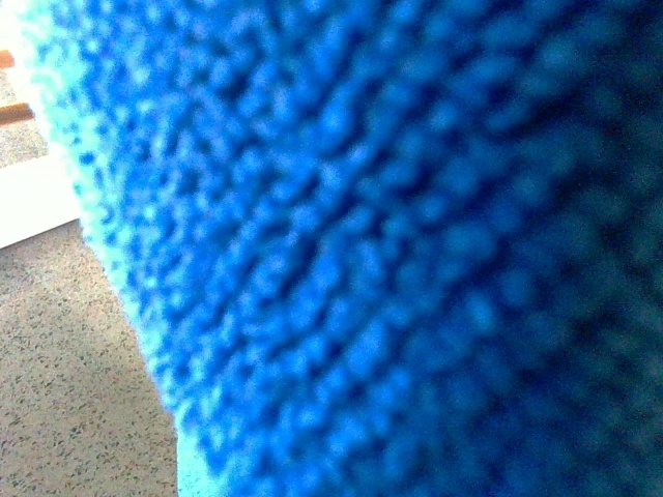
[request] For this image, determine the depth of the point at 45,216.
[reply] Looks like 39.8cm.
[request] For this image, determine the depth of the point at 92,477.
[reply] Looks like 25.1cm.
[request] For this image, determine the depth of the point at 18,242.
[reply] Looks like 37.6cm.
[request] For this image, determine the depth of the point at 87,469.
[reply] Looks like 25.4cm.
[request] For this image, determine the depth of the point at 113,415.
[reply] Looks like 28.0cm.
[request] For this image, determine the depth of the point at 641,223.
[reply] Looks like 1.6cm.
